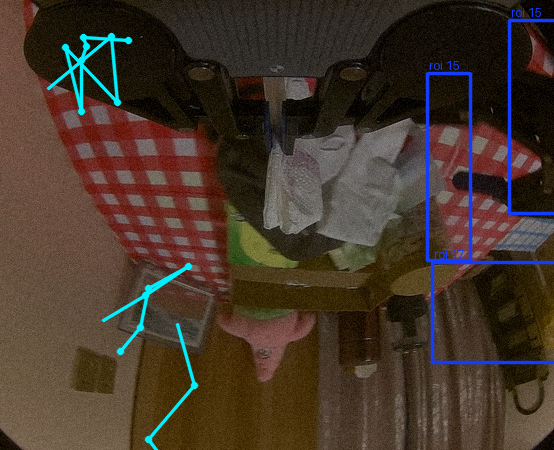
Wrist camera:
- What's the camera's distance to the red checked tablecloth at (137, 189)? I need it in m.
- 0.36 meters
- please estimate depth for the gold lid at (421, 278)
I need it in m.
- 0.27 meters
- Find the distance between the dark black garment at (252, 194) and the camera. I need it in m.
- 0.24 meters
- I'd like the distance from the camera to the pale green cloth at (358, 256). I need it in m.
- 0.31 meters
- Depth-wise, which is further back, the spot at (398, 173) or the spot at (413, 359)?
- the spot at (413, 359)
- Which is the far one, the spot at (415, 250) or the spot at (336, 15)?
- the spot at (415, 250)
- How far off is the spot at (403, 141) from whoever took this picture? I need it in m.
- 0.27 meters
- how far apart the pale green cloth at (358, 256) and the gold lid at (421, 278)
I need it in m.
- 0.09 meters
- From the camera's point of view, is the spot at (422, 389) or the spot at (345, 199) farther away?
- the spot at (422, 389)
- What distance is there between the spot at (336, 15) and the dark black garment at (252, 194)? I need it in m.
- 0.21 meters
